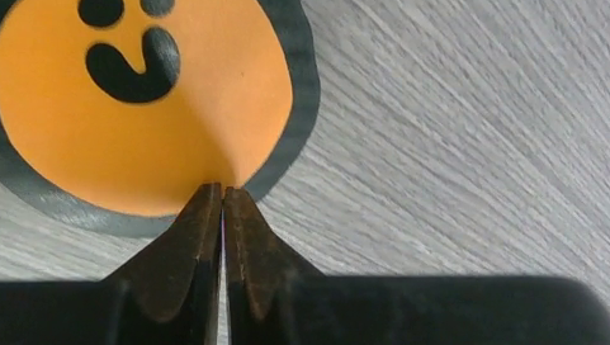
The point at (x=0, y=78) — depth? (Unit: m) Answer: Roughly 0.108 m from the viewpoint.
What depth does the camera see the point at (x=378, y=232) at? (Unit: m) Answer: Approximately 0.196 m.
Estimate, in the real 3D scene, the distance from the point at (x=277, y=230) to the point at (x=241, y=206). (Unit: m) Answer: roughly 0.051 m
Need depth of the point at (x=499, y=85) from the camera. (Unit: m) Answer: Maybe 0.182 m.
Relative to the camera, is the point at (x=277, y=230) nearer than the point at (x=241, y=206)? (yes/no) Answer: No.
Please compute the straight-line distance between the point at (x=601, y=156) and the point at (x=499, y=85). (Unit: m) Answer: Somewhere around 0.076 m.
